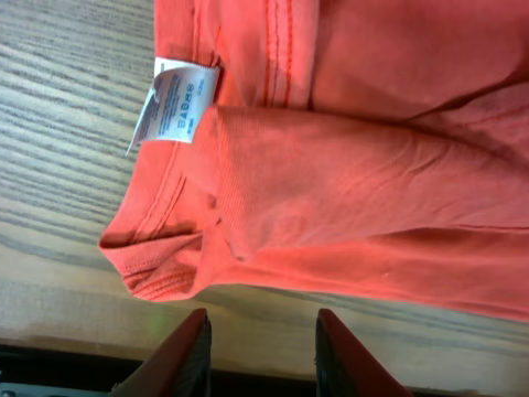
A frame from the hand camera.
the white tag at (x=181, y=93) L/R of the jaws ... Left.
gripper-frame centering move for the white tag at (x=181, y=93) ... 3.2 centimeters left, 4.8 centimeters up.
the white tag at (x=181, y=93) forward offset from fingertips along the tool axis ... 7.1 centimeters.
